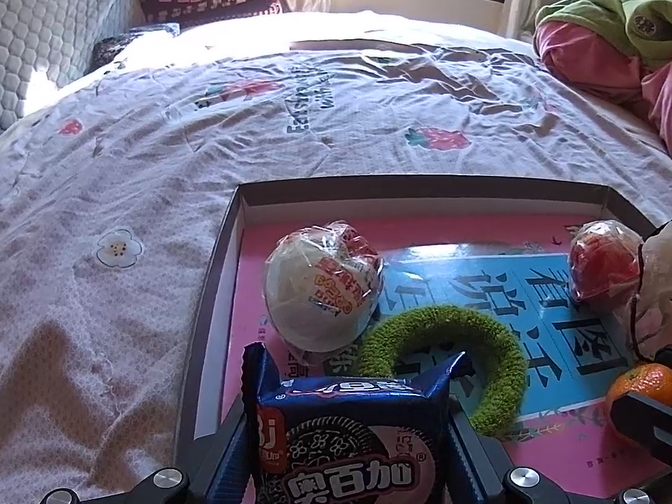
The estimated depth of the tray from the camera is 18.1cm.
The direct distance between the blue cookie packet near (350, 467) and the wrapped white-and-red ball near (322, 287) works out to 7.7cm.
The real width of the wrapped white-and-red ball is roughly 5.3cm.
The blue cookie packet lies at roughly 9.5cm from the camera.
